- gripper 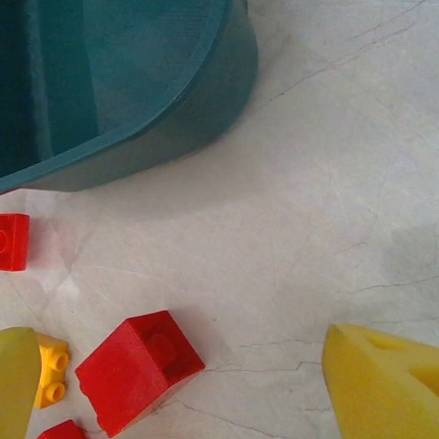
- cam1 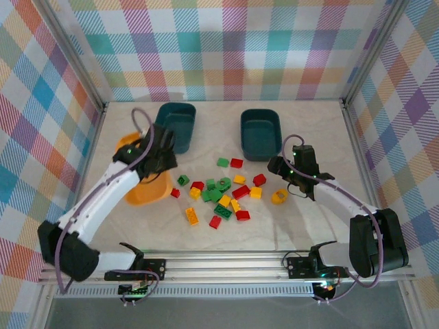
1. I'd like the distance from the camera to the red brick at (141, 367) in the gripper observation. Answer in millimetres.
Somewhere near 157 millimetres.
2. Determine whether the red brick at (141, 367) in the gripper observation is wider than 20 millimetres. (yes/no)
yes
